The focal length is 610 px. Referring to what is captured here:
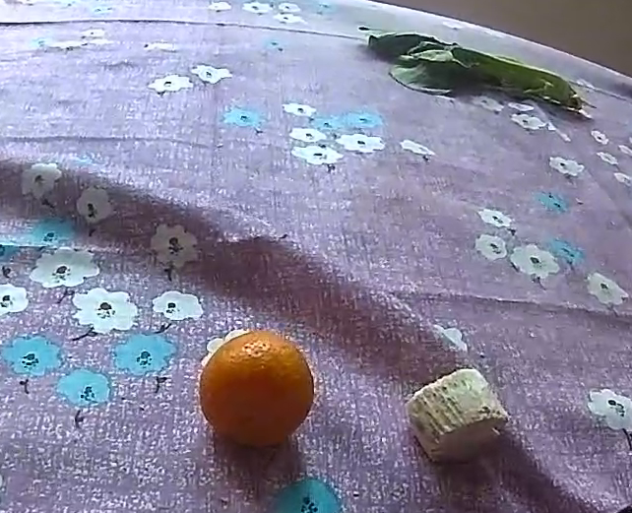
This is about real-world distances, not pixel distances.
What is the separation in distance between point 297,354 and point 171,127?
0.665 feet

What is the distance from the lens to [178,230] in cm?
24.7

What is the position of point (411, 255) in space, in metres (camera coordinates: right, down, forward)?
(0.045, -0.001, 0.281)

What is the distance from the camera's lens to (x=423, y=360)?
0.22 meters

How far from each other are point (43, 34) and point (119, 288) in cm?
33.2

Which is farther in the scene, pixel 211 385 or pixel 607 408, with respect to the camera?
pixel 607 408

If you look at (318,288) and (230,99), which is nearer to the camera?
(318,288)

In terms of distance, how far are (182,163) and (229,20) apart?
260 millimetres

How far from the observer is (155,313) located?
0.742 ft

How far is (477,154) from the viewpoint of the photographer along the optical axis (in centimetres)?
38.3

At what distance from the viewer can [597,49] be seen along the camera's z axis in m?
1.23

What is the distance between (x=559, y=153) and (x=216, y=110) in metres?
0.24

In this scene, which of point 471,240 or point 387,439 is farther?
point 471,240

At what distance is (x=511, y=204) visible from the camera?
1.117ft

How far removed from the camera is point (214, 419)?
7.00 inches

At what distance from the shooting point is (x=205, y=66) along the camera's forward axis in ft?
1.37

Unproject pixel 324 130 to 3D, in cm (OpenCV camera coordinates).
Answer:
(0.7, -7.8, 36.9)

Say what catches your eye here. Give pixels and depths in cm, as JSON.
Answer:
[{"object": "pale cut chunk", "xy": [455, 414], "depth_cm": 18.4}, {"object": "orange", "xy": [257, 387], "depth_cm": 17.3}]
